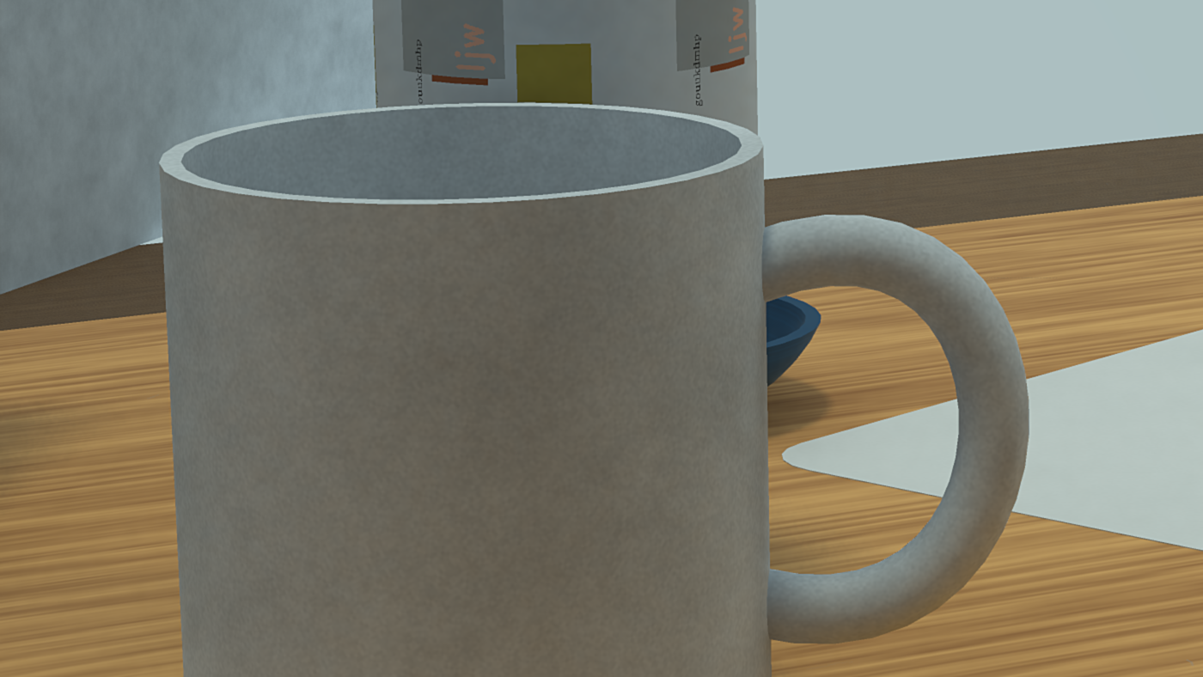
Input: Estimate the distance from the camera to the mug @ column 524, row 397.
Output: roughly 0.520 meters
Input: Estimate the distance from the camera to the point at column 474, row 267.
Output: roughly 0.515 meters
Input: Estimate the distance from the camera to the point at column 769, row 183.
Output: roughly 5.634 meters
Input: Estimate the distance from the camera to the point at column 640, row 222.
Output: roughly 0.522 meters
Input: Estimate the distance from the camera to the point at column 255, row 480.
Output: roughly 0.532 meters
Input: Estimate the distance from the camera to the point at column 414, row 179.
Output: roughly 0.594 meters
